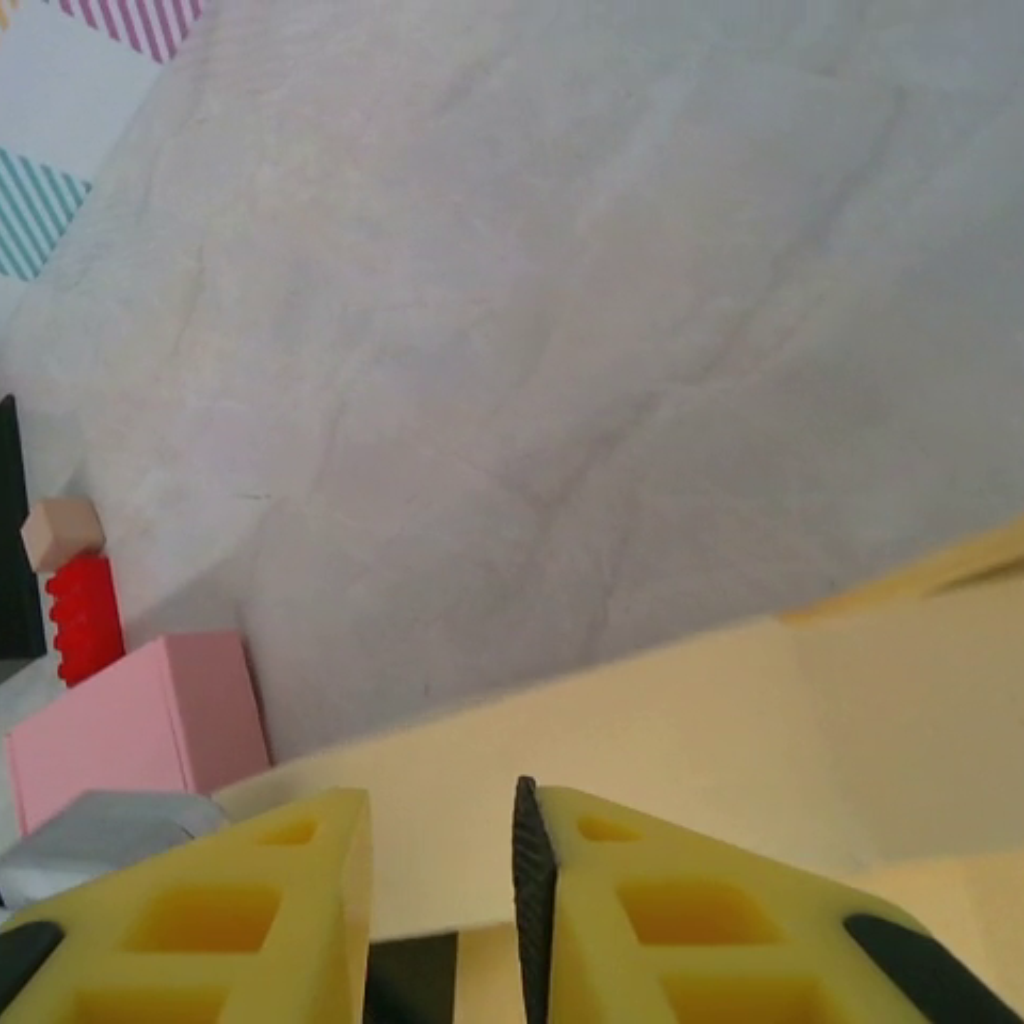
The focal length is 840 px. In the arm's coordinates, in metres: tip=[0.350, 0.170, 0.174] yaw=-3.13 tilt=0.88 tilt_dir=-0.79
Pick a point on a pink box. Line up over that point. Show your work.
Pink box: pixel (169, 720)
Going straight down, the gripper lands at: (681, 759)
Error right in the picture ≈ -0.243 m
Error up in the picture ≈ -0.013 m (as if seen from straight overhead; perspective puts the point's pixel above the landing spot)
Picture right, in the arm's axes = (cos(yaw), sin(yaw)) = (cos(-3.13), sin(-3.13)) = (-1.000, -0.012)
Picture up, in the arm's axes = (-sin(yaw), cos(yaw)) = (0.012, -1.000)
Move = error right · picture right + error up · picture up = -0.243 · (-1.000, -0.012) + (-0.013) · (0.012, -1.000) = (0.243, 0.016) m
New position = tip + move = (0.350, 0.170) + (0.243, 0.016) = (0.593, 0.186) m
Length of the move = √(0.243² + 0.016²) = 0.244 m
Already lined up (within 0.02 m)? 0.244 ≥ 0.02, so no
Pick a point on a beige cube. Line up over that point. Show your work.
Beige cube: pixel (60, 532)
Going straight down, the gripper lands at: (681, 759)
Error right in the picture ≈ -0.379 m
Error up in the picture ≈ 0.075 m
Picture right, in the arm's axes = (cos(yaw), sin(yaw)) = (cos(-3.13), sin(-3.13)) = (-1.000, -0.012)
Picture up, in the arm's axes = (-sin(yaw), cos(yaw)) = (0.012, -1.000)
Move = error right · picture right + error up · picture up = -0.379 · (-1.000, -0.012) + 0.075 · (0.012, -1.000) = (0.380, -0.070) m
New position = tip + move = (0.350, 0.170) + (0.380, -0.070) = (0.730, 0.100) m
Length of the move = √(0.380² + (-0.070)²) = 0.386 m
Already lined up (within 0.02 m)? 0.386 ≥ 0.02, so no
